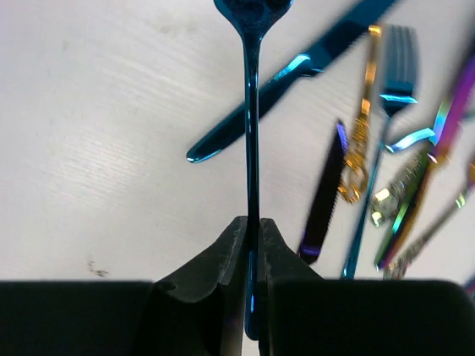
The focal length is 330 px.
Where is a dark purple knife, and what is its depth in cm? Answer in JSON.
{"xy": [325, 191], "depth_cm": 25.3}
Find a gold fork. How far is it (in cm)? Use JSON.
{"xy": [365, 123], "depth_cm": 23.8}
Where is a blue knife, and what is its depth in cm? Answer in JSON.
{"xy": [287, 73], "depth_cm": 21.7}
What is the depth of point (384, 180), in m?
0.258
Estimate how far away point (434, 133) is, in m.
0.245
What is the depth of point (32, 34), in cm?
19.1
